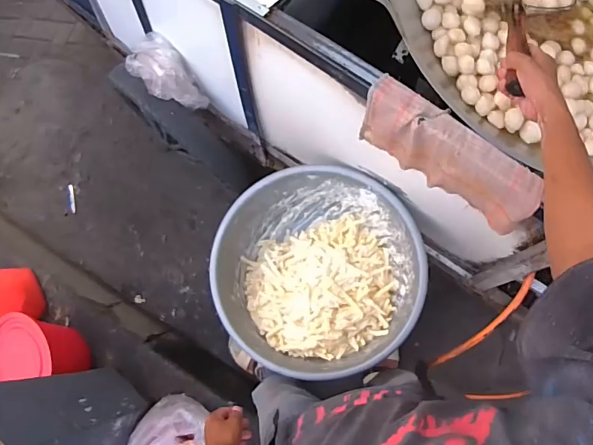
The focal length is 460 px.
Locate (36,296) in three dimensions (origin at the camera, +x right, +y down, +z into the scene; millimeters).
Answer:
(-824, 244, 1279)

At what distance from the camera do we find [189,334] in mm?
1500

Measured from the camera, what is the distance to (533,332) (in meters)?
0.35

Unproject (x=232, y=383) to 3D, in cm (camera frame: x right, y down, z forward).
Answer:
(-21.2, 50.8, 139.3)

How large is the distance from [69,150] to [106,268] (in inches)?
20.81

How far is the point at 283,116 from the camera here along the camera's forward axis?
3.381 ft

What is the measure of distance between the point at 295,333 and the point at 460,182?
492mm

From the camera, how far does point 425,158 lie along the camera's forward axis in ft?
2.22

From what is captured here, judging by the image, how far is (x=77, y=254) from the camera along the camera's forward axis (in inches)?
64.53

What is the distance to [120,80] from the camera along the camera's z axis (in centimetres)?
110.8

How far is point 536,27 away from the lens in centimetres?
76.4

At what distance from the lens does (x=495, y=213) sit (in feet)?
2.19

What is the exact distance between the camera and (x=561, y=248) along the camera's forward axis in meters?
0.40

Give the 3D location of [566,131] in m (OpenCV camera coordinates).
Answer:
(0.315, -0.104, 0.468)
